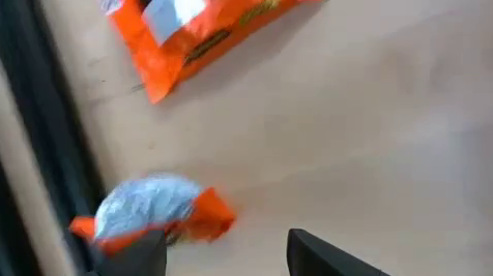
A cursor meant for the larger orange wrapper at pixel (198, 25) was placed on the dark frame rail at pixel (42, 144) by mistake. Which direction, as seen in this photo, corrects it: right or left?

Right

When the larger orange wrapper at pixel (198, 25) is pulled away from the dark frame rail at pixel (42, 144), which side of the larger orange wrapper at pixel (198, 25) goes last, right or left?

Left

